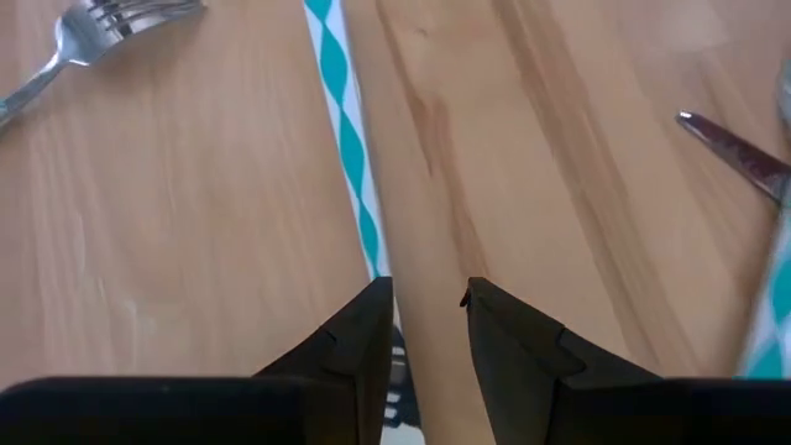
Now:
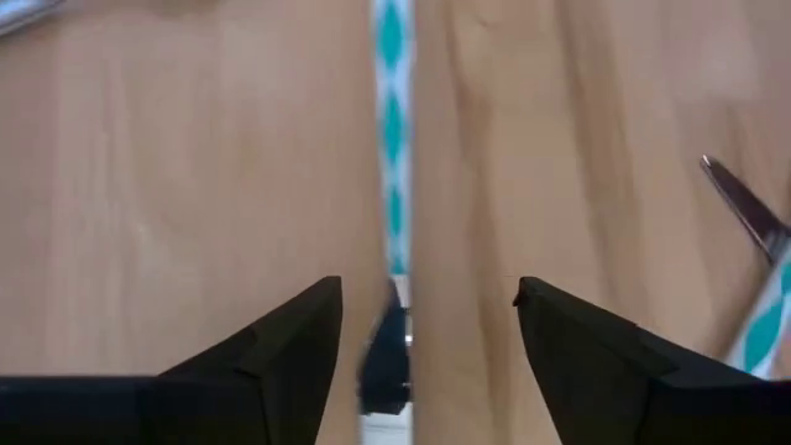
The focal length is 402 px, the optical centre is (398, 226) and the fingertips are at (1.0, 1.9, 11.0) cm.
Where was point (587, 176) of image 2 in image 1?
[561, 156]
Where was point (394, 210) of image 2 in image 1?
[366, 233]
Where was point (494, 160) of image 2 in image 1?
[461, 161]
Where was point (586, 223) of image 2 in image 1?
[570, 202]
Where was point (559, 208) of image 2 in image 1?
[539, 194]
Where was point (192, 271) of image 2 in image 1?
[184, 334]
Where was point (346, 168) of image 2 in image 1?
[315, 204]
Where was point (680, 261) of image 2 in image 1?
[679, 224]
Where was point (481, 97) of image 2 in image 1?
[434, 102]
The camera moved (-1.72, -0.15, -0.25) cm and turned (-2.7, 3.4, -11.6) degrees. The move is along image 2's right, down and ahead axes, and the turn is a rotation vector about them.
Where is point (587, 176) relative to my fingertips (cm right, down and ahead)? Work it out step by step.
In image 1: (561, 156)
Lens distortion: small
Corrected for the turn = (561, 156) rotated by (2.7, -3.4, 11.6) degrees = (547, 170)
Shift in x = 547 - 587 = -40 px
Pixels from centre = 547 - 398 = 149 px
Depth = (focal length * move right - pixels from centre * move ahead) / shift = (402 * (-1.72) - 149 * (-0.25)) / (-40) = (-691.44 - (-37.25)) / (-40) = -654.19 / (-40) = 16.4 cm
Right of the camera = (x - centre x) * depth / focal length = (587 - 398) * 16.4 / 402 = 7.7 cm
Down from the camera = (y - centre y) * depth / focal length = (176 - 226) * 16.4 / 402 = -2.0 cm
From the fingertips = (right, down, depth) - fingertips = (7.7, -2.0, 16.4) - (1.0, 1.9, 11.0) = (6.7, -3.9, 5.4) cm
Between the fingers? no
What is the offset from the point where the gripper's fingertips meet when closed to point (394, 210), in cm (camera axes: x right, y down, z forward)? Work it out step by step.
In image 1: (366, 233)
Lens distortion: small
Corrected for the turn = (366, 233) rotated by (2.7, -3.4, 11.6) degrees = (343, 205)
Shift in x = 343 - 394 = -51 px
Pixels from centre = 343 - 398 = -55 px
Depth = (focal length * move right - pixels from centre * move ahead) / shift = (402 * (-1.72) - (-55) * (-0.25)) / (-51) = (-691.44 - 13.75) / (-51) = -705.19 / (-51) = 13.8 cm
Right of the camera = (x - centre x) * depth / focal length = (394 - 398) * 13.8 / 402 = -0.1 cm
Down from the camera = (y - centre y) * depth / focal length = (210 - 226) * 13.8 / 402 = -0.5 cm
From the fingertips = (right, down, depth) - fingertips = (-0.1, -0.5, 13.8) - (1.0, 1.9, 11.0) = (-1.1, -2.4, 2.8) cm
Between the fingers? no
